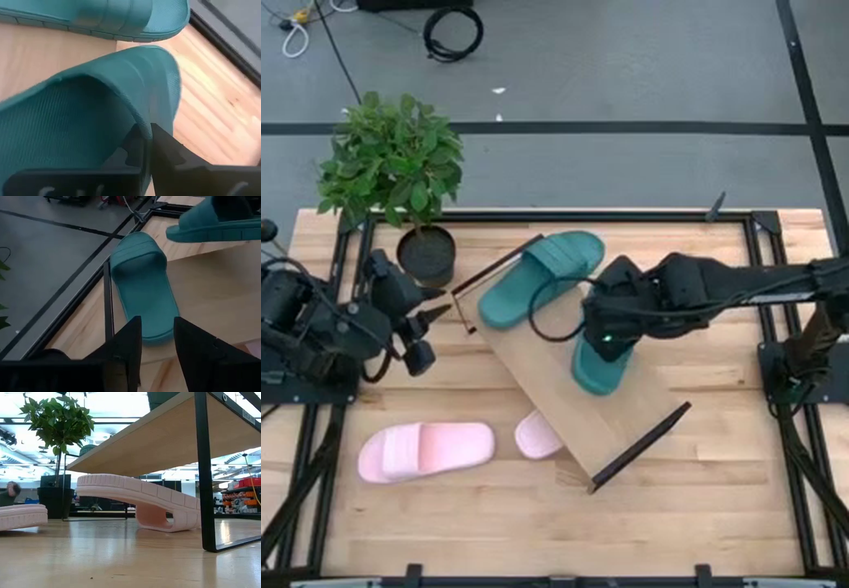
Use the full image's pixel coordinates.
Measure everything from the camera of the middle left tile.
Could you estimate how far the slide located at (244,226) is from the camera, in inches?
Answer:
The depth is 9.0 in.
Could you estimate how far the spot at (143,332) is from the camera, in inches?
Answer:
The depth is 9.9 in.
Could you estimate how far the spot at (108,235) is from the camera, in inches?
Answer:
The depth is 94.4 in.
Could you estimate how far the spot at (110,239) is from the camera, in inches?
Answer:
The depth is 91.4 in.
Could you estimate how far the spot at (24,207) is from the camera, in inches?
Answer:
The depth is 136.7 in.
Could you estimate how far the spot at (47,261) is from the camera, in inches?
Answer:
The depth is 90.6 in.
